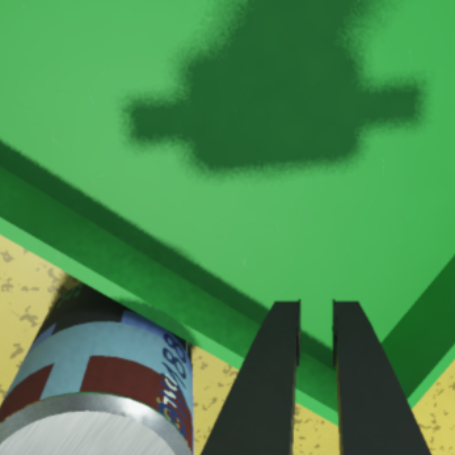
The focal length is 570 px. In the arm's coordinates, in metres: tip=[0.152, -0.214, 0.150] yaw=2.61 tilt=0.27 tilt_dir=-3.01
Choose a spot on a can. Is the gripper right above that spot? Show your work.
Can: at (95, 395)
Spot straight below the gripper: (252, 181)
Offset right in the image ≈ -0.064 m
Offset up in the image ≈ -0.045 m
Image right, in the arm's axes = (cos(yaw), sin(yaw)) = (cos(2.61), sin(2.61)) = (-0.862, 0.507)
Image up, in the arm's axes = (-sin(yaw), cos(yaw)) = (-0.507, -0.862)
Move = offset right * image right + offset up * image up = -0.064 * (-0.862, 0.507) + (-0.045) * (-0.507, -0.862) = (0.078, 0.006) m
Goal = tip + move = (0.152, -0.214) + (0.078, 0.006) = (0.230, -0.208) m
Distance to move = sqrt(0.078^2 + 0.006^2) = 0.078 m
Lined up (within 0.02 m)? 0.078 >= 0.02, so no
